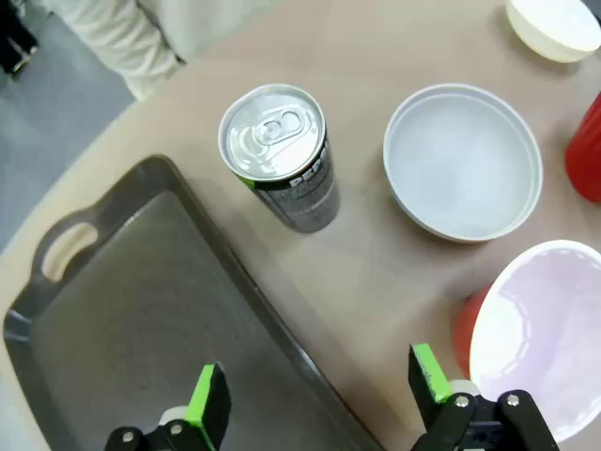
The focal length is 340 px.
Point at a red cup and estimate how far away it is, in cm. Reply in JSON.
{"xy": [583, 155], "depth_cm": 19.0}
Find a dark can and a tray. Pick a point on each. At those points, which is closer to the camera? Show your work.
Dark can: at (274, 145), depth ≈ 14.4 cm
Tray: at (109, 343), depth ≈ 25.6 cm
Depths: 14.4 < 25.6
Closer: dark can
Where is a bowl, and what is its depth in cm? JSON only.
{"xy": [464, 164], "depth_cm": 22.6}
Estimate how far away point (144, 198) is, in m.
0.271
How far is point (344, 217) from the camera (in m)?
0.248
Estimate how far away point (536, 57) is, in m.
0.247
